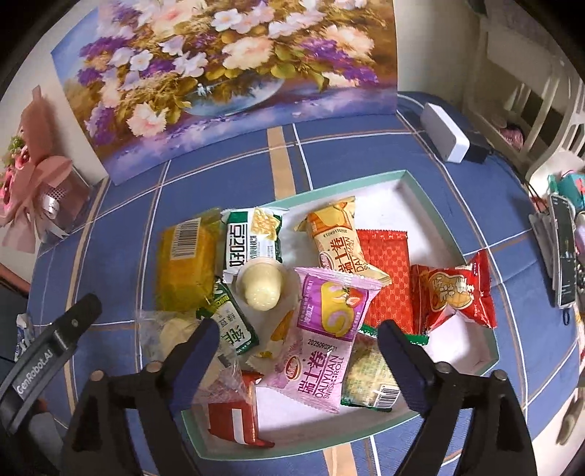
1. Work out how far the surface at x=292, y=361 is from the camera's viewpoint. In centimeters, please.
I'd say 13.6 cm.
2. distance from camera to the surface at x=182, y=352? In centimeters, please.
7.5 cm, roughly.
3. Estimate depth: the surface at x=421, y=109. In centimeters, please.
32.8 cm from the camera.
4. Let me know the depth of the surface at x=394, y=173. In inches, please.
It's 9.0 in away.
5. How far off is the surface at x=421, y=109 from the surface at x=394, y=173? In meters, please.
Just about 0.266 m.
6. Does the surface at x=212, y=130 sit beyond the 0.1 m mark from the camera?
Yes
